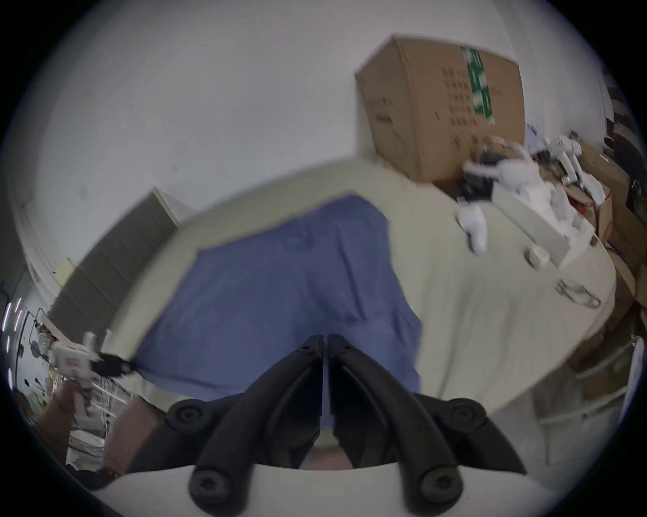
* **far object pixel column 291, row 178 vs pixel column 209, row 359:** Pixel column 291, row 178
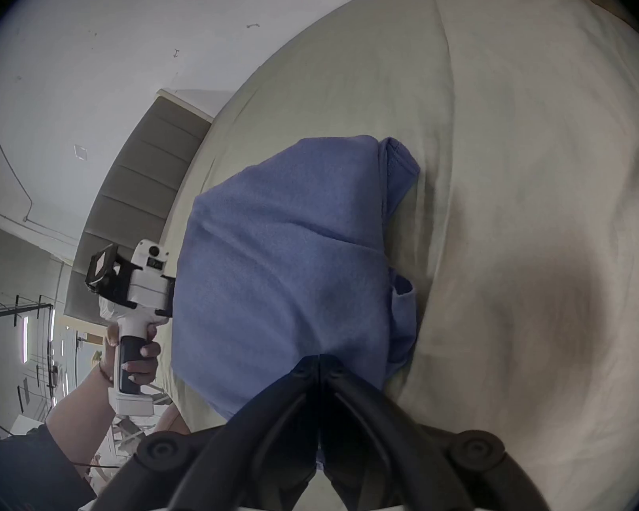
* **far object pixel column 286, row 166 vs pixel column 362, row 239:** Pixel column 286, row 166
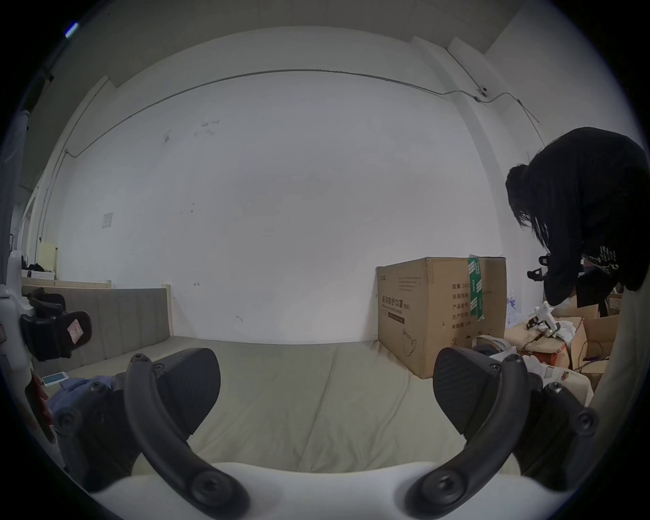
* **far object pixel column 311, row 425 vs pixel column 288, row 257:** Pixel column 288, row 257
